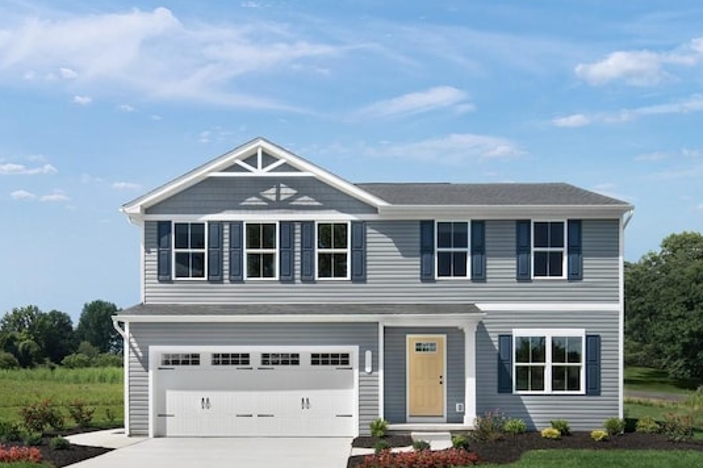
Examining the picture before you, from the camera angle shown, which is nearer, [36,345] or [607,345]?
[607,345]

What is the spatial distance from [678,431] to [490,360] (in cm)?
473

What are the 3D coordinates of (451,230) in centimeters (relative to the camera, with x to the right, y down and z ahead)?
(255, -8, 2182)

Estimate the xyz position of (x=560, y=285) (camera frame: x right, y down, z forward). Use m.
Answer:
(5.31, 1.32, 21.66)

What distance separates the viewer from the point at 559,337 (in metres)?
21.6

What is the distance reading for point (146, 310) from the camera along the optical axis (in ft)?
69.8

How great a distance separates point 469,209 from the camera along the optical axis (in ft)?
70.4

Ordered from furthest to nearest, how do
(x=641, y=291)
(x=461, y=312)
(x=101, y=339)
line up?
(x=101, y=339)
(x=641, y=291)
(x=461, y=312)

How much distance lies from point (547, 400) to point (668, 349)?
79.7ft

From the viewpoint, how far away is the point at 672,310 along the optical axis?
141 ft

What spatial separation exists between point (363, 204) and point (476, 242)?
3.04m

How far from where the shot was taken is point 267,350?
21033 millimetres

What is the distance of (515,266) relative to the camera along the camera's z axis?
2166cm

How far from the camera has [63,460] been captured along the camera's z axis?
17.4m

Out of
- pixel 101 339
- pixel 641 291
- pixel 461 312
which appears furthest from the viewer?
pixel 101 339

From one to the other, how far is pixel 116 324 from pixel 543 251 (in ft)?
35.2

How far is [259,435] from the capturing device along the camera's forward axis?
2106cm

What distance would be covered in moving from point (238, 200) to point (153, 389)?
16.9 feet

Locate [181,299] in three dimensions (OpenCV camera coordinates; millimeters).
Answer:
(-4317, 1656, 21982)

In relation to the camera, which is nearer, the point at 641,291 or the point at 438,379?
the point at 438,379

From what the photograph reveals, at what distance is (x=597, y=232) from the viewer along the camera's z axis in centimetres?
2162

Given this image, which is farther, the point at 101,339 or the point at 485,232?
the point at 101,339

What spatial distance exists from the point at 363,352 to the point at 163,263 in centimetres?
563
